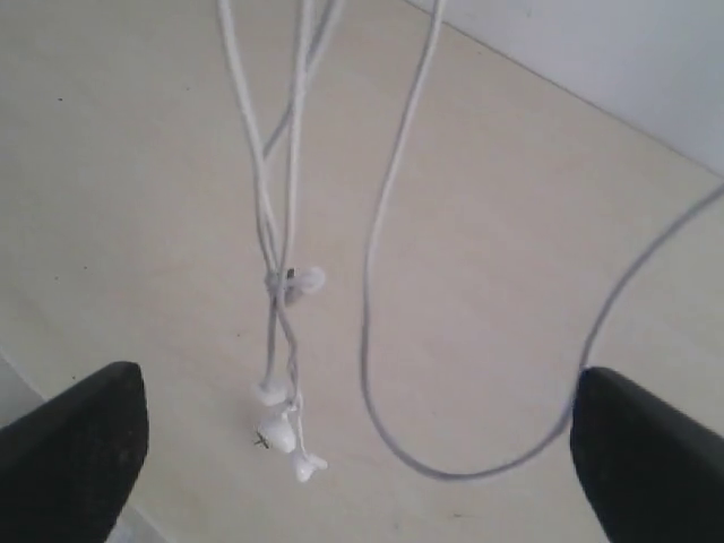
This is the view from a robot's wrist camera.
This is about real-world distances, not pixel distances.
How far apart, point to point, are pixel [382, 487] and pixel [551, 170]?
Answer: ~26.4 cm.
For this image, determine the depth of pixel [488, 37].
Answer: ~49.6 cm.
Between pixel [329, 360] and pixel [233, 328], how far is it?
Answer: ~6.0 cm.
Tell me the distance from the camera to pixel [382, 487].
Answer: ~28.8 cm.
between pixel [233, 328] and pixel [551, 170] which is further from camera
Answer: Pixel [551, 170].
Can you tell if pixel [239, 215] is closer to the camera than pixel [204, 429]? True or false?
Answer: False.
